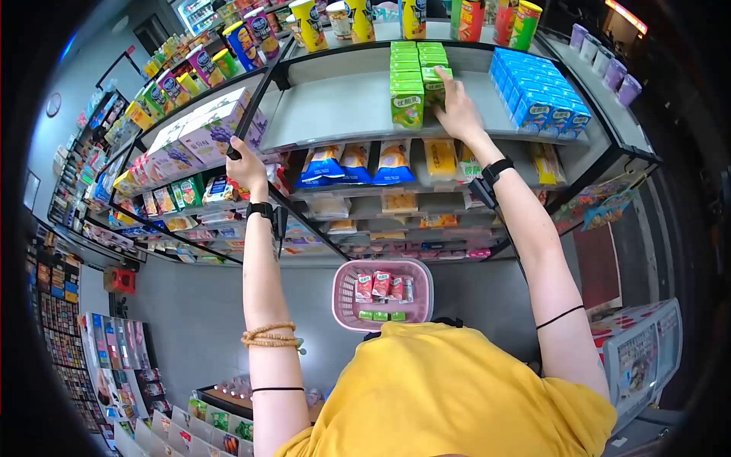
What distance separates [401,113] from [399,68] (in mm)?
108

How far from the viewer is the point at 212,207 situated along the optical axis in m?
0.683

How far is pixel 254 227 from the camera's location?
1.272ft

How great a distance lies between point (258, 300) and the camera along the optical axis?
31.6cm

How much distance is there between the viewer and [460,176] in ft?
1.986

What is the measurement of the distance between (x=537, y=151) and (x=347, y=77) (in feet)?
2.119

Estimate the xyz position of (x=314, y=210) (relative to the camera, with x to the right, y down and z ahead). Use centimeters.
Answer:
(-22.6, -4.7, 78.9)

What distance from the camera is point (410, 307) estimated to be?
1086 mm

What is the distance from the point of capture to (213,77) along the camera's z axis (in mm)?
549

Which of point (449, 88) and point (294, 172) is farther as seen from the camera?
point (294, 172)

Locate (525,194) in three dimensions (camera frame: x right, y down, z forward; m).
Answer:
(0.240, -0.048, 0.329)

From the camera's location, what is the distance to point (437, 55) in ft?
1.427

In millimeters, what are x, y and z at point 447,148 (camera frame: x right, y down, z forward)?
(186, -208, 605)

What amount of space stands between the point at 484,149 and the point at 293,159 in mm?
549

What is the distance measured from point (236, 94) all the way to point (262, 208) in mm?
300

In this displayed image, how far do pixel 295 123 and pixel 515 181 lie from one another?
1.775 feet

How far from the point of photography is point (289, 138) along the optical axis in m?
0.535

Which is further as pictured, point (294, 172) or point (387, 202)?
point (387, 202)

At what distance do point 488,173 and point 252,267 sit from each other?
44.1cm

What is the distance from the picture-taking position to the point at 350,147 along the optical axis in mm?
611
